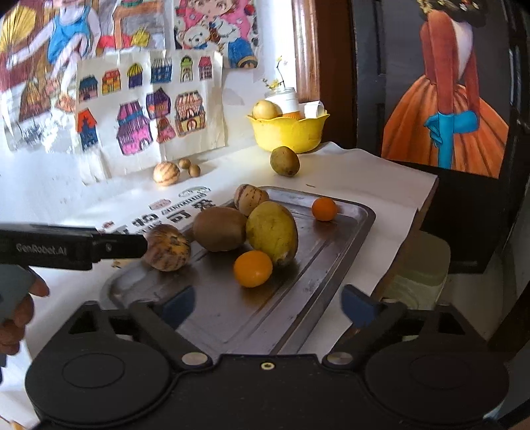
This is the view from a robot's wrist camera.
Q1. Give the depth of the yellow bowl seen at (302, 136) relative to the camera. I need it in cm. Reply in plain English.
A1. Measured from the camera, the yellow bowl seen at (302, 136) is 53.2 cm away.

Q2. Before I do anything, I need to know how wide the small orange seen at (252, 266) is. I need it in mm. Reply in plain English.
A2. The breadth of the small orange seen at (252, 266) is about 35 mm.

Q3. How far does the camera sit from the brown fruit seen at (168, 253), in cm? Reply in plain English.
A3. The camera sees the brown fruit seen at (168, 253) at a depth of 22.6 cm.

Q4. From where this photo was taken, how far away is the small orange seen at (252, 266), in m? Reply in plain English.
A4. The range from the camera to the small orange seen at (252, 266) is 0.211 m.

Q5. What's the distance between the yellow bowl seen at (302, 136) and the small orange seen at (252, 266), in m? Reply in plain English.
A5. The 3D distance between the yellow bowl seen at (302, 136) and the small orange seen at (252, 266) comes to 0.411 m.

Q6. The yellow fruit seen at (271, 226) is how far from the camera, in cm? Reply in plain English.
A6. From the lens, the yellow fruit seen at (271, 226) is about 23.2 cm away.

